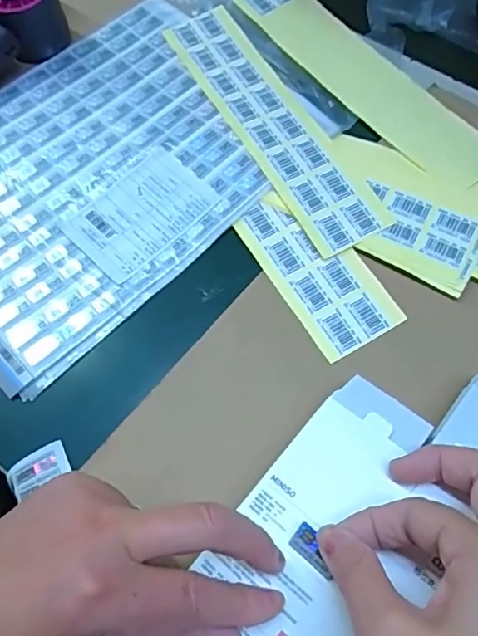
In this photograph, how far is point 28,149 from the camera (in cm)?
41.2

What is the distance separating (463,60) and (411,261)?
0.778ft

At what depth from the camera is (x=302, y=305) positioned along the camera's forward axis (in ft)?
1.166

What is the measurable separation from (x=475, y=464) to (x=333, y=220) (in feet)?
0.628

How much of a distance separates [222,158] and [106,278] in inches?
5.03

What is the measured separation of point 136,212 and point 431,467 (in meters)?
0.258

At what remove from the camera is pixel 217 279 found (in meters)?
0.367

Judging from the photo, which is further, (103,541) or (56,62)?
(56,62)

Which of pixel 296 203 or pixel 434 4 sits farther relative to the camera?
pixel 434 4

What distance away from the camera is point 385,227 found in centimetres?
37.3

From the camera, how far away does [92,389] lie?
1.108ft

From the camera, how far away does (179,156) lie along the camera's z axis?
405mm

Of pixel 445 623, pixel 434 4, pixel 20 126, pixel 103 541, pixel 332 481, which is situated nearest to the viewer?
pixel 445 623

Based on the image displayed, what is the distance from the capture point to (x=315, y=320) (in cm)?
35.2

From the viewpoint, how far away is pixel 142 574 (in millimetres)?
213

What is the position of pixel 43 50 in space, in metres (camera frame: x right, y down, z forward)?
(-0.165, -0.226, 0.450)

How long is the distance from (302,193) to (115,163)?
5.70 inches

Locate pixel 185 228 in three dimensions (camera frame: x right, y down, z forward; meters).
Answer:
(-0.038, -0.064, 0.382)

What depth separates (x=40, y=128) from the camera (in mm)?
419

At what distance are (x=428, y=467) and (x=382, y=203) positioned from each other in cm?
19.3

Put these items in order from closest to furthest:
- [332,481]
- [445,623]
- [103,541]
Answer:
[445,623] < [103,541] < [332,481]

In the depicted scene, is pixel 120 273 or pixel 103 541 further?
pixel 120 273

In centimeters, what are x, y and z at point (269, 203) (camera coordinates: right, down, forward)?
(2.2, -8.4, 38.7)
